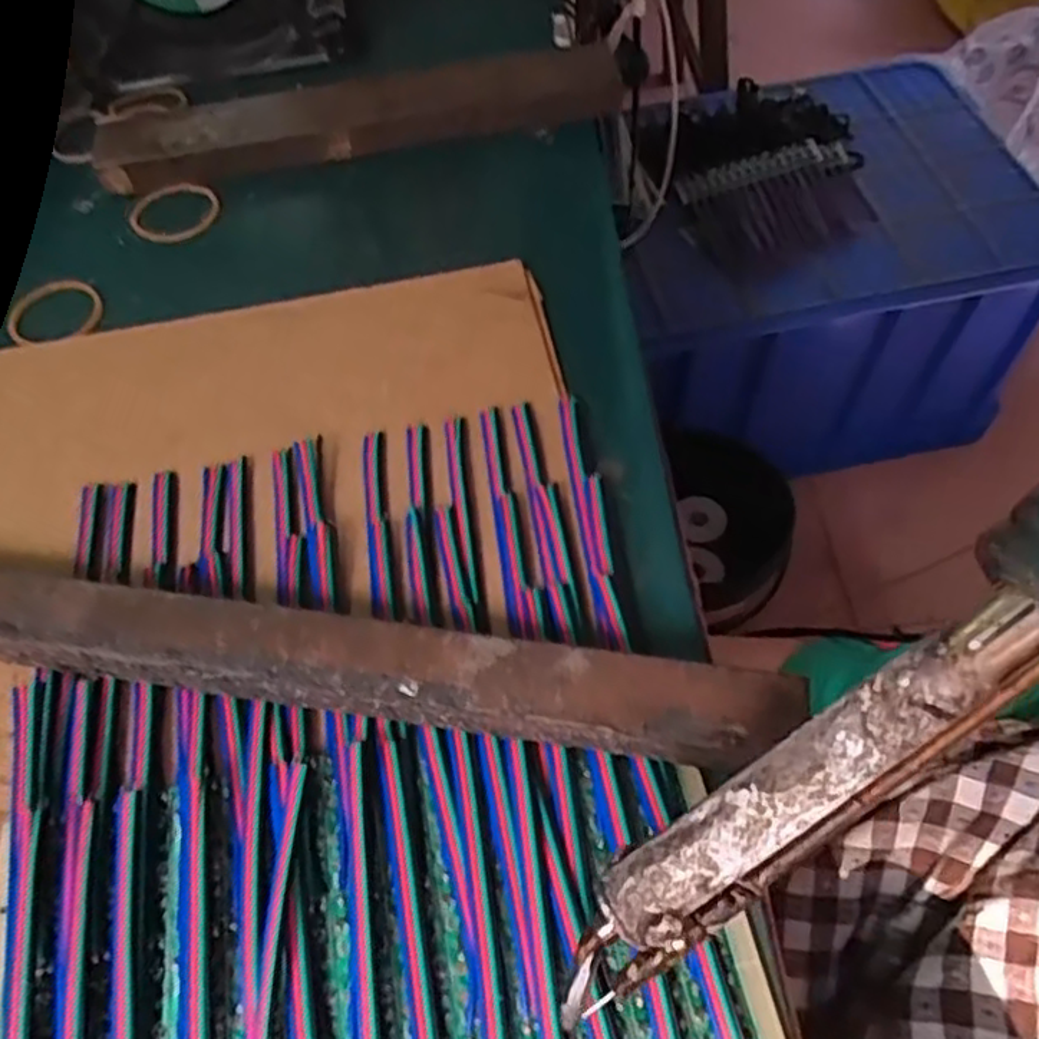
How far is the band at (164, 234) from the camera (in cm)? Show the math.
Edge pixels: (132, 231), (217, 195)
Real span: about 3.6 cm
Span in the image = sqrt((217 - 132)^2 + (231 - 195)^2) = 92 px
Focal length: about 860 px
Depth = focal length * real span / span in the image = 860 * 3.6 / 92 = 33.7 cm
